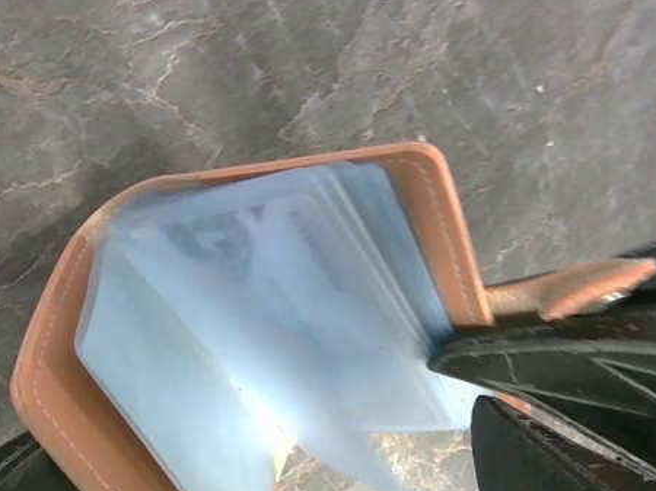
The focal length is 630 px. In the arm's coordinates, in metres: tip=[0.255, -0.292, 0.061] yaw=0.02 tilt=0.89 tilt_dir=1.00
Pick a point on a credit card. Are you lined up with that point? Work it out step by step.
Credit card: pixel (295, 281)
Where the gripper would land if it went straight down: (236, 390)
Gap right in the image ~ 0.004 m
Gap up in the image ~ 0.031 m
Image right, in the arm's axes = (cos(yaw), sin(yaw)) = (cos(0.02), sin(0.02)) = (1.000, 0.020)
Image up, in the arm's axes = (-sin(yaw), cos(yaw)) = (-0.020, 1.000)
Move = gap right * image right + gap up * image up = 0.004 * (1.000, 0.020) + 0.031 * (-0.020, 1.000) = (0.003, 0.031) m
New position = tip + move = (0.255, -0.292) + (0.003, 0.031) = (0.258, -0.261) m
Length of the move = sqrt(0.003**2 + 0.031**2) = 0.031 m
Lined up (within 0.02 m)? 0.031 >= 0.02, so no
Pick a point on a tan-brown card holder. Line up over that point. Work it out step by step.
Tan-brown card holder: pixel (107, 465)
Where the gripper would land if it went straight down: (236, 390)
Gap right in the image ~ -0.045 m
Gap up in the image ~ -0.001 m
Image right, in the arm's axes = (cos(yaw), sin(yaw)) = (cos(0.02), sin(0.02)) = (1.000, 0.020)
Image up, in the arm's axes = (-sin(yaw), cos(yaw)) = (-0.020, 1.000)
Move = gap right * image right + gap up * image up = -0.045 * (1.000, 0.020) + (-0.001) * (-0.020, 1.000) = (-0.045, -0.002) m
New position = tip + move = (0.255, -0.292) + (-0.045, -0.002) = (0.210, -0.294) m
Length of the move = sqrt((-0.045)**2 + (-0.002)**2) = 0.045 m
Lined up to begin with (within 0.02 m)? 0.045 >= 0.02, so no
